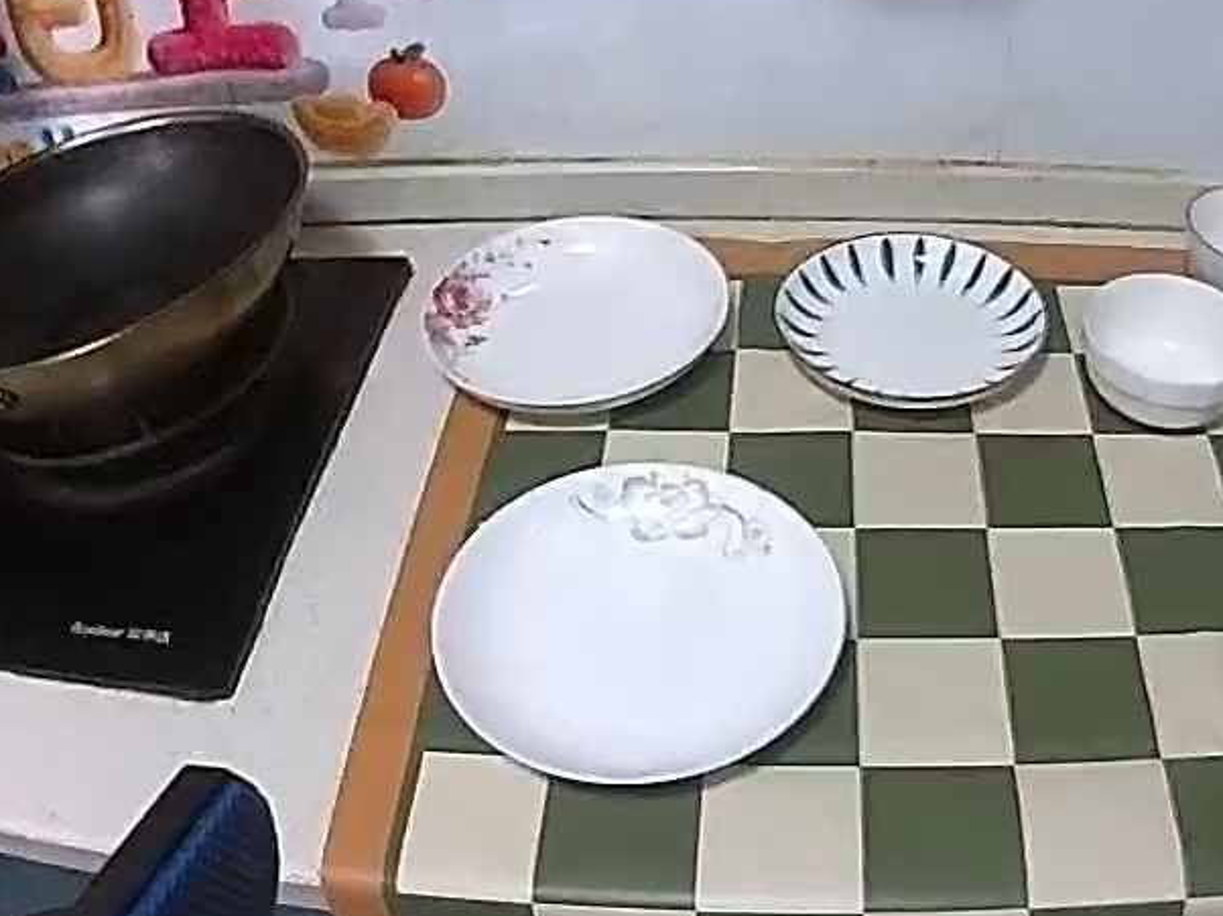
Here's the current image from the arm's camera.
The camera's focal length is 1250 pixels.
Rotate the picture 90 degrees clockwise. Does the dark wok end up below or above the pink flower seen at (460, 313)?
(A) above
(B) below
(A) above
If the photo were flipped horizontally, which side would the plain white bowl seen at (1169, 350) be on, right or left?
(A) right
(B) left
(B) left
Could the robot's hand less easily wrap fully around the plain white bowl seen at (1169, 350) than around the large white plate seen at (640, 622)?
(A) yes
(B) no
(B) no
